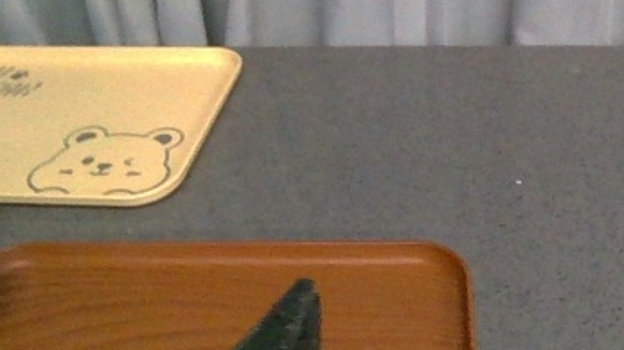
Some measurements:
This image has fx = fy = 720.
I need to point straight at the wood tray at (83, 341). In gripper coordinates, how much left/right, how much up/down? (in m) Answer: Left by 0.196 metres; down by 0.228 metres
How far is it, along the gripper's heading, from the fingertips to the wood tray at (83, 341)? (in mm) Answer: Approx. 212 millimetres
